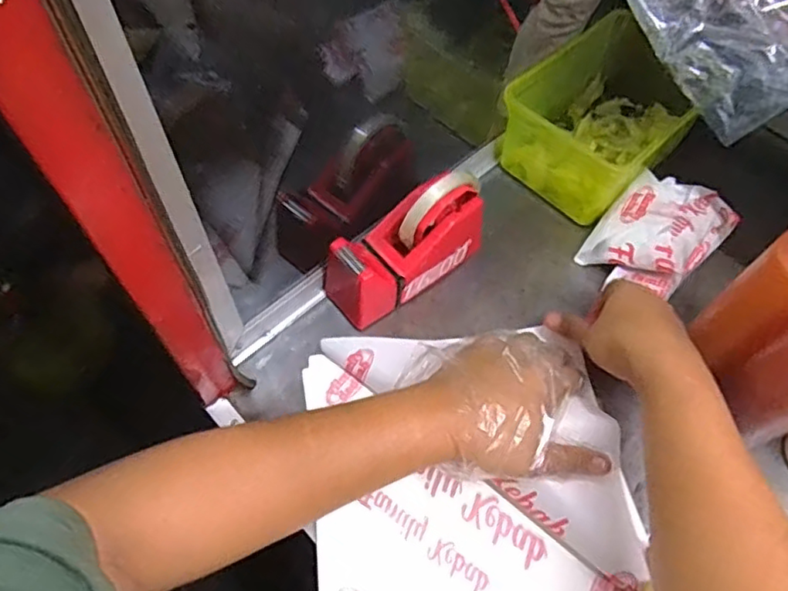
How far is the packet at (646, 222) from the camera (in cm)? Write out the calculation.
Edges: (574, 260), (738, 217)
Physical size ≈ 16.8 cm
Apparent size = sqrt((738 - 574)^2 + (260 - 217)^2) = 170 px
Focal length ≈ 590 px
Distance from the camera = focal length * physical size / apparent size = 590 * 16.8 / 170 = 58.3 cm
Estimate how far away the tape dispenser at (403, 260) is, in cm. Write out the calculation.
Edges: (326, 297), (481, 197)
Physical size ≈ 17.1 cm
Apparent size = sqrt((481 - 326)^2 + (297 - 197)^2) = 184 px
Distance from the camera = focal length * physical size / apparent size = 590 * 17.1 / 184 = 54.8 cm
